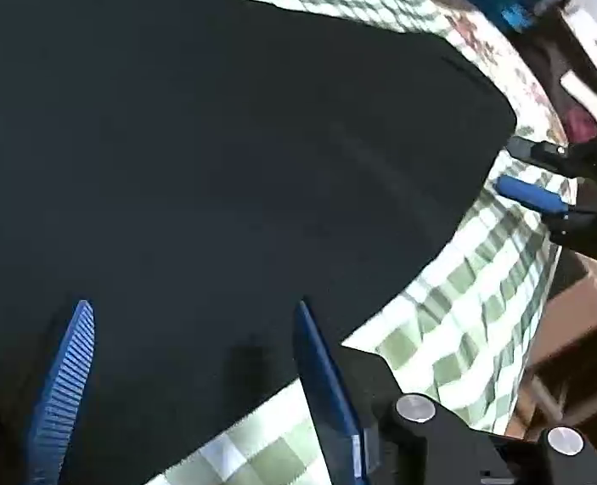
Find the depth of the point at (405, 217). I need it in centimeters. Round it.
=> around 27 cm
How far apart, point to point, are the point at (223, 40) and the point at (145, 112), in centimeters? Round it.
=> around 9 cm
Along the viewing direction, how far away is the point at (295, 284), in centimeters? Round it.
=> around 20 cm
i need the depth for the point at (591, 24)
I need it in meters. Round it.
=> around 0.92 m
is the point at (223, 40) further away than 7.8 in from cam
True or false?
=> true
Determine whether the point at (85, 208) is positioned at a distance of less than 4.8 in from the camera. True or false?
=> false
